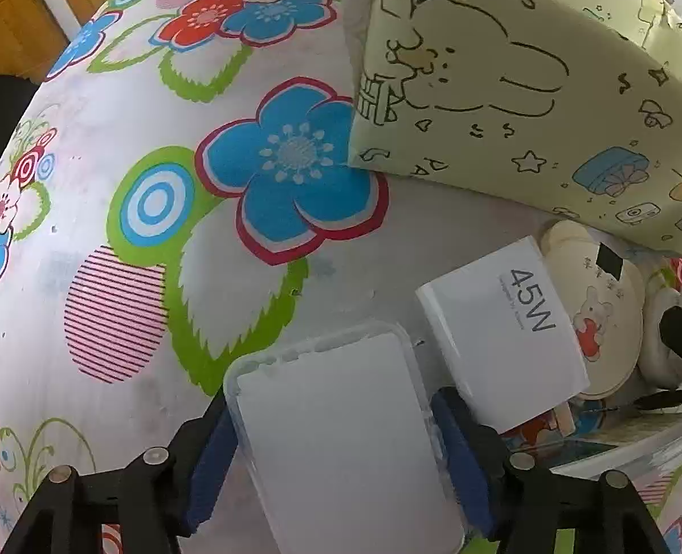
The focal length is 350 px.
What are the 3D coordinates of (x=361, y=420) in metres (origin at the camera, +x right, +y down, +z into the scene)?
(0.006, 0.041, 0.094)

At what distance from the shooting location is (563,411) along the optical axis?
0.095 m

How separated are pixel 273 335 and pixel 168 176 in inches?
3.40

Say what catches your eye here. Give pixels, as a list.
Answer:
- orange wooden chair (8, 25)
- clear case (343, 464)

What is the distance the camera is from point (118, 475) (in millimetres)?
65

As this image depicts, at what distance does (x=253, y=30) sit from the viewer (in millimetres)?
170

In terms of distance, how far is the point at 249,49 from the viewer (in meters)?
0.164

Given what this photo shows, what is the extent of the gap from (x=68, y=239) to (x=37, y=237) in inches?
1.02

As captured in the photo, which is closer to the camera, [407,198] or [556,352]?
[556,352]

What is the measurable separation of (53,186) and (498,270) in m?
0.212

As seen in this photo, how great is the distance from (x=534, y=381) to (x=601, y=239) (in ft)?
0.329

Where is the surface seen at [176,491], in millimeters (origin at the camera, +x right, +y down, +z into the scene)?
(-38, 48, 62)

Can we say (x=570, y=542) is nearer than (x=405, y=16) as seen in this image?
No

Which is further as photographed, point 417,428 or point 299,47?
point 299,47

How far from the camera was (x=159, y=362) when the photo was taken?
11.9 cm

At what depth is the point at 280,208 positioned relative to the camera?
0.451 feet

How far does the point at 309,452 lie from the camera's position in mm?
91

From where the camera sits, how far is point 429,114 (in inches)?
3.92
